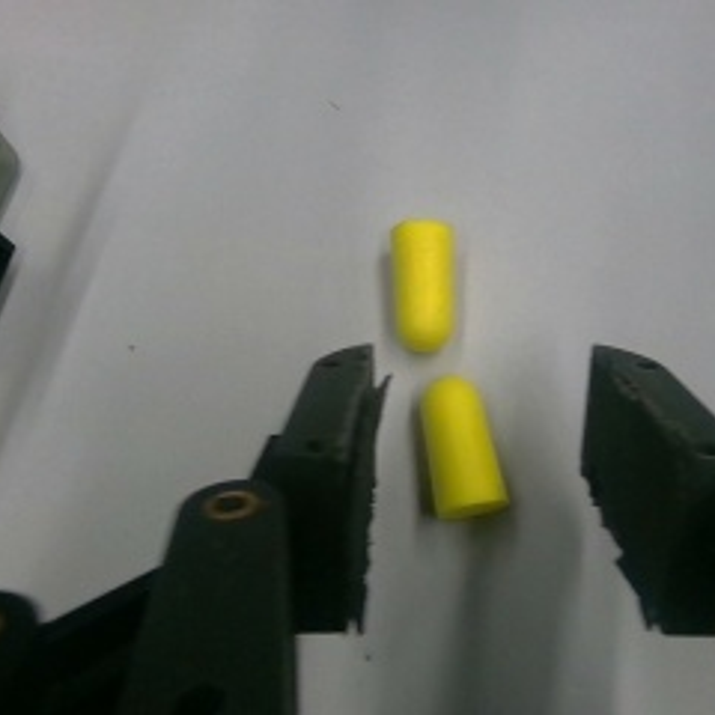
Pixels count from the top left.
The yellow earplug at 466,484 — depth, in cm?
10.6 cm
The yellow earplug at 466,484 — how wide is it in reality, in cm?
1.1 cm
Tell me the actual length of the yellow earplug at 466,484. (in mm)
25 mm
